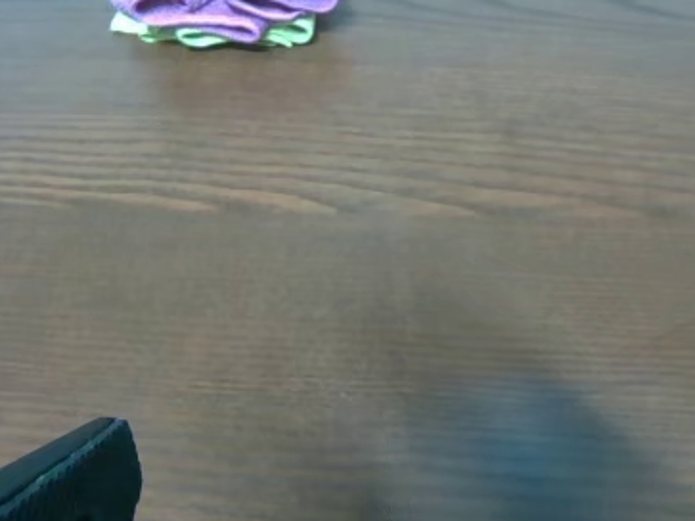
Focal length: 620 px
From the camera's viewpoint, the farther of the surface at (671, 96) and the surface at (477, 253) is the surface at (671, 96).
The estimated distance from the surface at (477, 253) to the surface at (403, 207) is 4.8 centimeters.
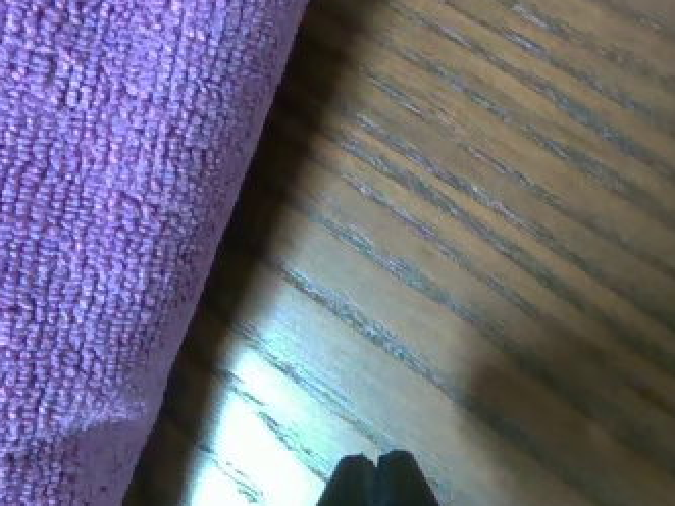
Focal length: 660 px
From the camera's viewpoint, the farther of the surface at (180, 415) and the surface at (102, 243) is the surface at (180, 415).
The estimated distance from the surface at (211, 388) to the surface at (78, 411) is 2.7 centimeters.
